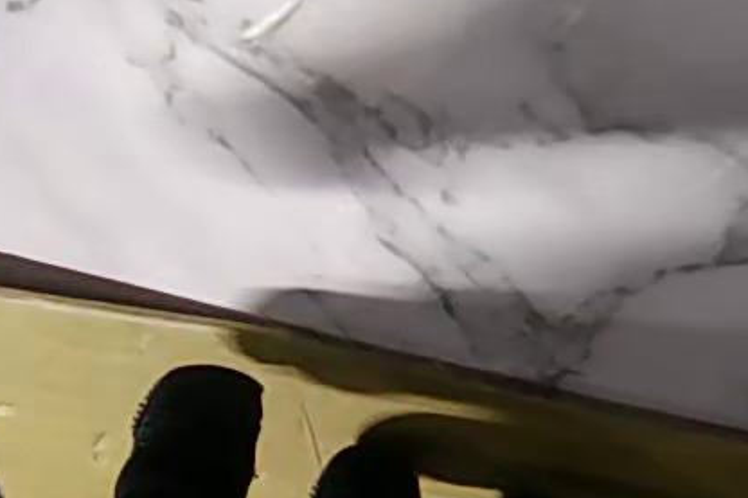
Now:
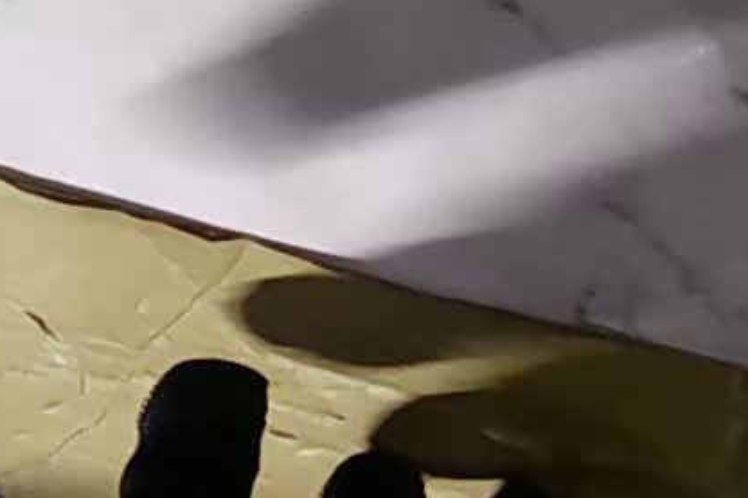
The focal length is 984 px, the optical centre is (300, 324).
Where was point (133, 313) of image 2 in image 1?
out of view
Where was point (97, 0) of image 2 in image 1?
out of view
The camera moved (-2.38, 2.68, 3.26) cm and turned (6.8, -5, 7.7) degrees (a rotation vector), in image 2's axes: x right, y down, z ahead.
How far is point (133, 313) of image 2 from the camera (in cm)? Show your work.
Same point in image 1: out of view, so can't triangulate
Depth ≈ 16.6 cm
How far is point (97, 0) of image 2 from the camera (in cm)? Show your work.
Same point in image 1: out of view, so can't triangulate
Depth ≈ 13.2 cm
